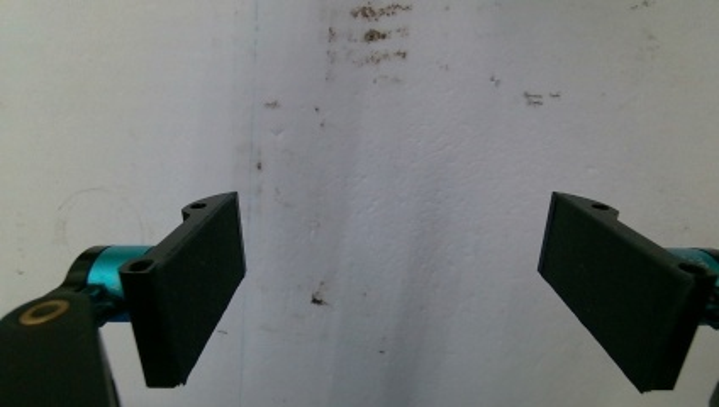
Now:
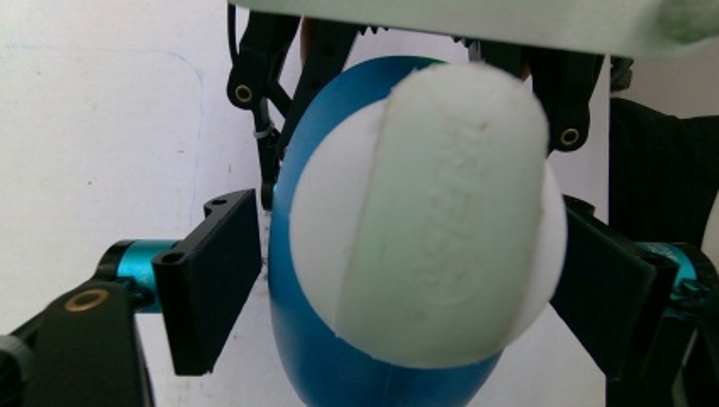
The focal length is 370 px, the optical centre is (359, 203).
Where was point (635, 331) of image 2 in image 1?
on the gripper
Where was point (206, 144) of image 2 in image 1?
out of view
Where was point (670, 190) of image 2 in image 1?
out of view
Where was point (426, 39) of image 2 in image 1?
out of view
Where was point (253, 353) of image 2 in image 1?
[349, 147]
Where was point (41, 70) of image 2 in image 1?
out of view
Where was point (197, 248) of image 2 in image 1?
on the gripper
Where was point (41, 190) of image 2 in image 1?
out of view
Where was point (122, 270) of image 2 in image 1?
on the gripper
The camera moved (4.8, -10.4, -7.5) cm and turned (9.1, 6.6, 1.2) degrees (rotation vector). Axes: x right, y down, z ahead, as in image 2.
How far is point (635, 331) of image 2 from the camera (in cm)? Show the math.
In image 1: it moves with the camera, so can't triangulate
Estimated depth ≈ 6.8 cm
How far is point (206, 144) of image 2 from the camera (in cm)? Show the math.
In image 1: out of view, so can't triangulate
Estimated depth ≈ 27.0 cm
